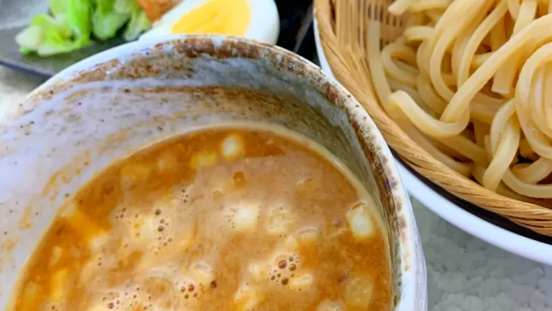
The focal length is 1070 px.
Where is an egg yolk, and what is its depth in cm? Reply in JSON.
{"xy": [216, 17], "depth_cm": 41.0}
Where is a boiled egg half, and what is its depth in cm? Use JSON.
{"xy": [222, 16], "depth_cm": 40.8}
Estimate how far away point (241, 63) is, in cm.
28.5
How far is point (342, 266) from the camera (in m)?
0.279
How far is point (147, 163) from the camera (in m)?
0.307
